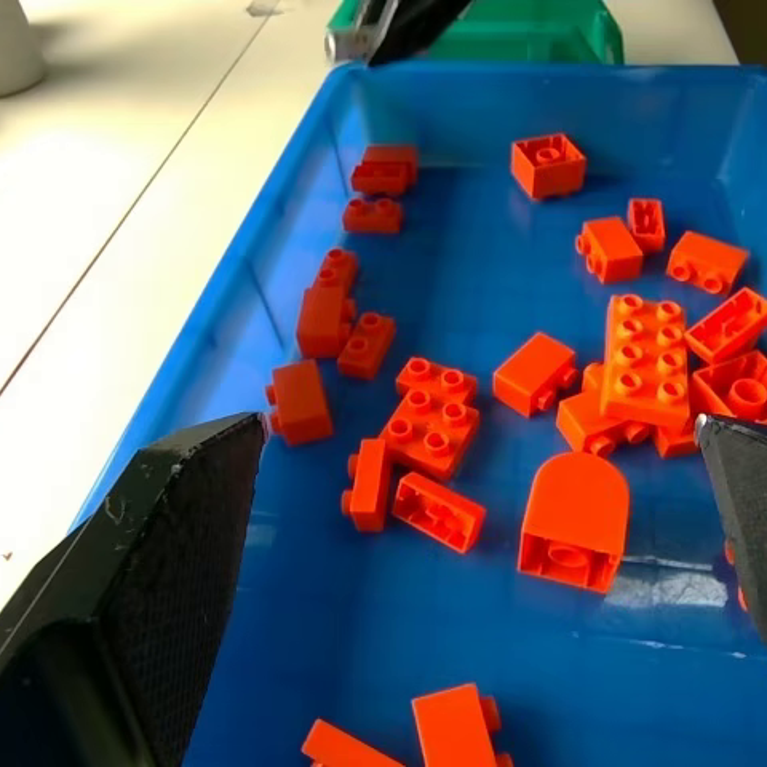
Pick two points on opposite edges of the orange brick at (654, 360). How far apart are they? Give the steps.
True size ~ 2.9 cm
Edge pixels: (604, 358), (686, 362)
Apparent size = sqrt((686 - 604)**2 + (362 - 358)**2) = 82 px
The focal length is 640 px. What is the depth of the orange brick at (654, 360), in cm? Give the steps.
Distance from the camera = focal length * true size / apparent size = 640 * 2.9 / 82 = 22.6 cm
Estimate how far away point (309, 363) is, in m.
0.25
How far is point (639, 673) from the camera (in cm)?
18.9
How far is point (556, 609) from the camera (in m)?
0.20
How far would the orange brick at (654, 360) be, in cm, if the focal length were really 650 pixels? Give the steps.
Distance from the camera = focal length * true size / apparent size = 650 * 2.9 / 82 = 23.0 cm
